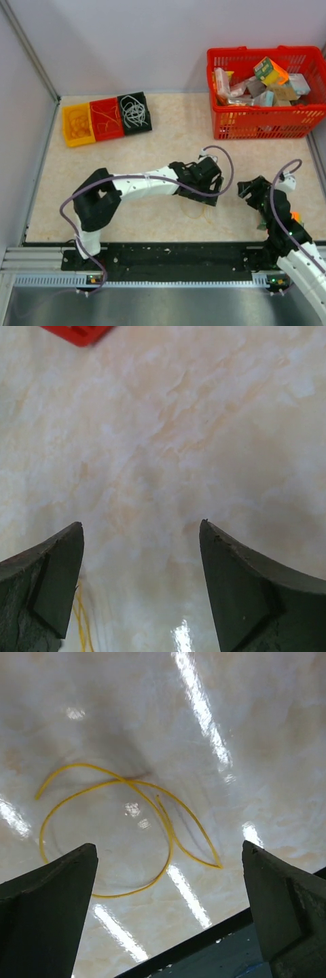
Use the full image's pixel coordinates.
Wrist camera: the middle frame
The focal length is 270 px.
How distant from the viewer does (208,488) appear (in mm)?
213

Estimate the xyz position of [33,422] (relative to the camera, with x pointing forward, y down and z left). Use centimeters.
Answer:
(37.4, -9.7, 18.8)

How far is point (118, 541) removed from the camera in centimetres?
25.4

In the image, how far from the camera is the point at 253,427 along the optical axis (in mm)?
201

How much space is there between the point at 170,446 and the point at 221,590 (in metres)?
0.153

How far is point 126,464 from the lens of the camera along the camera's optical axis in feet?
0.865

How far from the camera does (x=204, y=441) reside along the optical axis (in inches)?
8.71

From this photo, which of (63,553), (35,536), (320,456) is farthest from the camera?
(35,536)

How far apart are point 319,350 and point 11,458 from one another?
40.0cm

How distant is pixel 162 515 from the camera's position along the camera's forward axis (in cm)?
23.2

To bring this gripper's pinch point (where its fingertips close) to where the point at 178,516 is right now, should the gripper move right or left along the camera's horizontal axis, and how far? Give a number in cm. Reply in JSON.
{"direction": "right", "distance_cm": 2.5}

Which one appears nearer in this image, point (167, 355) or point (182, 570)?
point (182, 570)

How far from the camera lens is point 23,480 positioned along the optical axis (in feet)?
1.194

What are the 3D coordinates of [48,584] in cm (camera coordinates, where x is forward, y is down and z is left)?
(9.0, 3.3, 4.0)

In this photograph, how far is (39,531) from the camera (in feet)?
1.067

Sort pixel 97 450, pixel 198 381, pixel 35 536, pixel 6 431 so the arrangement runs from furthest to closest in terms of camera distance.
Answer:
pixel 6 431, pixel 35 536, pixel 97 450, pixel 198 381

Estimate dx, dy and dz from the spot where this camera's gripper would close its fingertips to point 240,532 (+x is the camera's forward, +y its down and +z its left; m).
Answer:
(0.046, 0.010, -0.067)

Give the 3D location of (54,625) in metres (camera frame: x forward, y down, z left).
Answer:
(0.096, 0.051, 0.041)

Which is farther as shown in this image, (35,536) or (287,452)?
(35,536)

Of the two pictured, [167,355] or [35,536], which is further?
[35,536]

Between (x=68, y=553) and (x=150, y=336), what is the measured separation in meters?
0.245

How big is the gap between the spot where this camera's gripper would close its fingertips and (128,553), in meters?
0.107

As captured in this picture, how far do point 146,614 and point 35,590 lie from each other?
0.167 m

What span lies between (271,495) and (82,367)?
0.275 meters

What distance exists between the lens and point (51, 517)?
31.7cm

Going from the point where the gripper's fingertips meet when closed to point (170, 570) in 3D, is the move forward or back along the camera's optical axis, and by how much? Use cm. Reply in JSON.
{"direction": "forward", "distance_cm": 7.1}

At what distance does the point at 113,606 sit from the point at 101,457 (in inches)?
5.94
